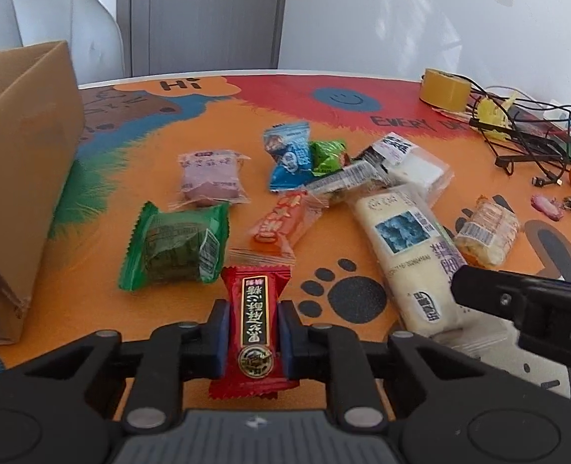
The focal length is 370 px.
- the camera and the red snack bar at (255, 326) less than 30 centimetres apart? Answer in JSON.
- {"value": true}
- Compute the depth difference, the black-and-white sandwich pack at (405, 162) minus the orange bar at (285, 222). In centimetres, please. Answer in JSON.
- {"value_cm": 7.8}
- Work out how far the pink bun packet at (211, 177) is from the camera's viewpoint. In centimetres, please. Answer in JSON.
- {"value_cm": 23.3}
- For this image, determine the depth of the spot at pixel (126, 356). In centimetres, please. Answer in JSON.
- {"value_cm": 8.7}
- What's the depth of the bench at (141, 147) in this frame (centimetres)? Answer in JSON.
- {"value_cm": 29.9}
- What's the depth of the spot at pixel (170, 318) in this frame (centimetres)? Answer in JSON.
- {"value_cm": 17.2}
